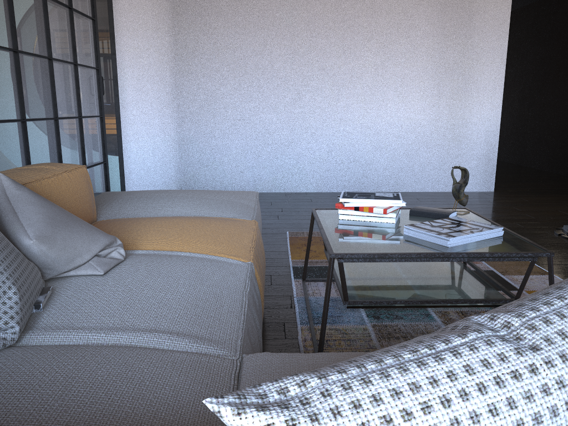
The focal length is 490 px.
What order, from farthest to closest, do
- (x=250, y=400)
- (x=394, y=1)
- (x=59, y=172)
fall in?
(x=394, y=1) → (x=59, y=172) → (x=250, y=400)

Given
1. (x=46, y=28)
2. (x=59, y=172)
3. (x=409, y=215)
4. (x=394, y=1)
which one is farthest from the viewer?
(x=394, y=1)

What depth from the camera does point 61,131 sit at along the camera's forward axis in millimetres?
3283

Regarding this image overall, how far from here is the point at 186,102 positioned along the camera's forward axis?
5034 mm

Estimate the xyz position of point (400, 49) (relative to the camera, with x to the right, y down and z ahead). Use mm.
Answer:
(1180, -1689, 4973)

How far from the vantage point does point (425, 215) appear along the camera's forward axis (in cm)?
219

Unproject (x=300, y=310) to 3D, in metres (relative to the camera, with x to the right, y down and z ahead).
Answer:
(0.07, 0.42, 2.18)

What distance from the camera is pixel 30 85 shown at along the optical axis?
2.86 meters

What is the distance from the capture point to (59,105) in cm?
325

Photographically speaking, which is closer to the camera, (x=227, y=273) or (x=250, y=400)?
(x=250, y=400)

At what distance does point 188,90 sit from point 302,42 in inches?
48.8

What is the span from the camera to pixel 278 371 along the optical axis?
0.98m

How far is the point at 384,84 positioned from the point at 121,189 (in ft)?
9.75

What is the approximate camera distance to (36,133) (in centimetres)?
294

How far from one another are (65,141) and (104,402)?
2910mm

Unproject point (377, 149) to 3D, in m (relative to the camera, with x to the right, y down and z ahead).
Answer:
(0.99, -0.70, 5.18)

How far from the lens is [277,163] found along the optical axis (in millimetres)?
5193

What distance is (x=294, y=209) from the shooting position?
4358 millimetres

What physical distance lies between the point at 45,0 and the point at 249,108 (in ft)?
7.60

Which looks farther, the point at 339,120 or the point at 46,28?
the point at 339,120

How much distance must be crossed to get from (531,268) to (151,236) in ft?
4.48

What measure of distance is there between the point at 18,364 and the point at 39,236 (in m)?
0.41

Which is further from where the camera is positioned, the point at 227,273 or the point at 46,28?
the point at 46,28
